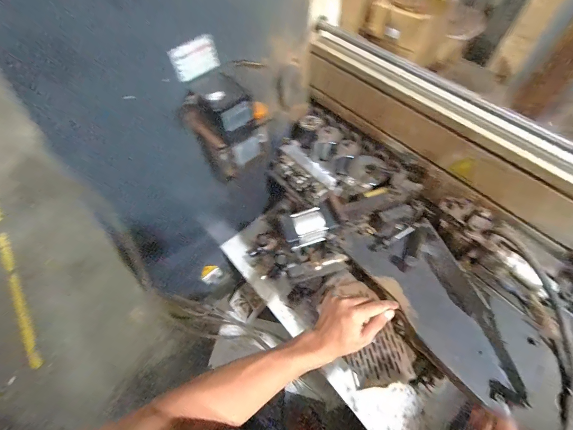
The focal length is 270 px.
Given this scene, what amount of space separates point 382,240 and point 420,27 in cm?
220.7

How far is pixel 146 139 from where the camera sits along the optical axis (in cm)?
61.7

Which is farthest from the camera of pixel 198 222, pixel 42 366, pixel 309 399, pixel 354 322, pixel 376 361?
pixel 42 366

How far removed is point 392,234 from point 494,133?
30.5 cm

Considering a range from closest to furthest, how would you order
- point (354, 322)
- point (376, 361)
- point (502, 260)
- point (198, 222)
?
1. point (354, 322)
2. point (502, 260)
3. point (376, 361)
4. point (198, 222)

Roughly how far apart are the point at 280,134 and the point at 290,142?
0.044 metres

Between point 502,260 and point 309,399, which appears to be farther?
point 309,399

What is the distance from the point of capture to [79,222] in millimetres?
1438

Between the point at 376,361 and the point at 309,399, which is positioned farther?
the point at 309,399

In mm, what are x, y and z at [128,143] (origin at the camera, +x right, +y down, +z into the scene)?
(-344, -157, 586)

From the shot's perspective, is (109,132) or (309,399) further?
(309,399)

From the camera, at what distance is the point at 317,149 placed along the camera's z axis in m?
0.781

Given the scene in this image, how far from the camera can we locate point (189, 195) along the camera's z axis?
2.770ft

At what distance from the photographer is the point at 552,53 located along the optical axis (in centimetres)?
181.9

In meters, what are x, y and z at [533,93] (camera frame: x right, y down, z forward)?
(1.820, -0.896, 1.978)

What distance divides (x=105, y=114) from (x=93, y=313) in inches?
58.30

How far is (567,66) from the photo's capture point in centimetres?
175.8

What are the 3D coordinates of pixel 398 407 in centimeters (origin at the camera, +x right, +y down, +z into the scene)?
(31.4, 53.9, 75.4)

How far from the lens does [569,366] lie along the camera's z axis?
1.373 feet

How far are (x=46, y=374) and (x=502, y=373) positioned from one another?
1.986 metres

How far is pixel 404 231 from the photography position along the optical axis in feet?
2.104

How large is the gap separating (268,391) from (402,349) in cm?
34.3

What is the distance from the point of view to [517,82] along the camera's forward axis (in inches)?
81.41
